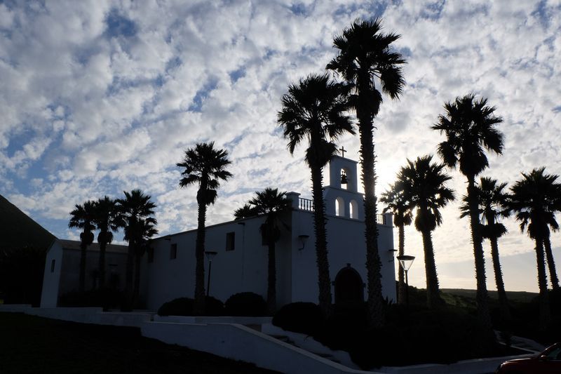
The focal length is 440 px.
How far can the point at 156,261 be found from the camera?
37.8 metres

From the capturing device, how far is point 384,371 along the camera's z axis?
1263 centimetres

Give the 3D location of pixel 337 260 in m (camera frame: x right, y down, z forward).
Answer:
(3.40, 4.38, 26.20)

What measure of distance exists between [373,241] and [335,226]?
10806mm

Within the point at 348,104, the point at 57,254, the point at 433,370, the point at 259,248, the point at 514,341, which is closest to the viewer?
the point at 433,370

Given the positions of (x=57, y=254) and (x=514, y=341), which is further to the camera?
(x=57, y=254)

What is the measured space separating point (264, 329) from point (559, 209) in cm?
2086

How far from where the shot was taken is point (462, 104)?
2341 centimetres

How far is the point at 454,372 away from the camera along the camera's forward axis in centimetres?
1350

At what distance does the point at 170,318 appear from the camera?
2386 cm

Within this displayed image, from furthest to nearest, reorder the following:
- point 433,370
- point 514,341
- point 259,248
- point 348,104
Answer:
point 259,248 > point 514,341 > point 348,104 > point 433,370

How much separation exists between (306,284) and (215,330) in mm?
8768

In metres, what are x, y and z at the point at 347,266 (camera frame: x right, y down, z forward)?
(4.04, 4.78, 26.58)

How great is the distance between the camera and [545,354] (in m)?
9.86

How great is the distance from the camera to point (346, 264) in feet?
87.1

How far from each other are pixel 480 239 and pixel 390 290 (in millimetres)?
8305

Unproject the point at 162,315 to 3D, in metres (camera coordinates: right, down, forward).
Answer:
(-6.75, 7.34, 25.19)

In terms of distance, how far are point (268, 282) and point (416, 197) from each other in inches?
438

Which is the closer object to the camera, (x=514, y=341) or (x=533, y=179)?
(x=514, y=341)

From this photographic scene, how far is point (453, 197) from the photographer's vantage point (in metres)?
27.6

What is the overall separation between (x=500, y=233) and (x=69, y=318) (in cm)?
2877

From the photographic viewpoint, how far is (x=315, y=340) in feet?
52.3

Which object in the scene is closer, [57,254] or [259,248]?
[259,248]
